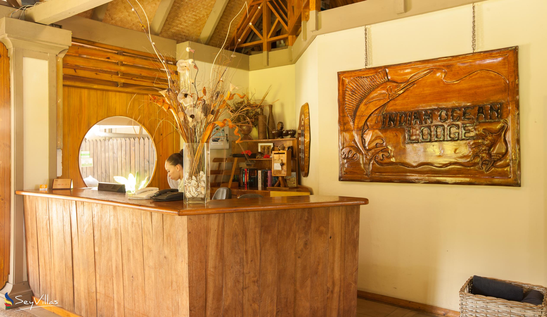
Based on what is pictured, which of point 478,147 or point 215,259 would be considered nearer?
point 215,259

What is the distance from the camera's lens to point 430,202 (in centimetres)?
374

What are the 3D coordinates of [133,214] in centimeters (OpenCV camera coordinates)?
(-96, 38, 269)

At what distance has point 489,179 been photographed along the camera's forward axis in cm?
342

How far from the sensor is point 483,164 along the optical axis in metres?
3.44

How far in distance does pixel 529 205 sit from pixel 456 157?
2.26ft

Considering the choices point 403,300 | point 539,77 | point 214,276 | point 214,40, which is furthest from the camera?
point 214,40

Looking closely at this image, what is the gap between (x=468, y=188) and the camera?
3.55 metres

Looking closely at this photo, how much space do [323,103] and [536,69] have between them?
6.51 ft

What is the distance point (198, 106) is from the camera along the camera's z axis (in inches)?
103

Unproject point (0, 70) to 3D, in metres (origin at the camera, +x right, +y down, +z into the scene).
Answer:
(-2.83, -0.91, 4.05)

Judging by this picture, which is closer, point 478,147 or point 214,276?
point 214,276

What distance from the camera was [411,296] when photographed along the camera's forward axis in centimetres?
384

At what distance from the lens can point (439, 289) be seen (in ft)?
12.1

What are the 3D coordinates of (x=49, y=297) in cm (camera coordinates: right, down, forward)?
(-209, 130, 365)

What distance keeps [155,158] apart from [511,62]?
14.3 ft

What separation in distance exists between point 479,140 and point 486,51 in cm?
78

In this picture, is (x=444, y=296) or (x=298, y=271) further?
(x=444, y=296)

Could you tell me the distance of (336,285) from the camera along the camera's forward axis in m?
2.75

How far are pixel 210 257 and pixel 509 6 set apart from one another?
3.22 metres

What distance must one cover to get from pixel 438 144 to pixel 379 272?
4.71 feet

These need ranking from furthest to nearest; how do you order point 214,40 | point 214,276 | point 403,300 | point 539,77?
point 214,40
point 403,300
point 539,77
point 214,276

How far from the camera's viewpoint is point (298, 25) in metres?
5.73
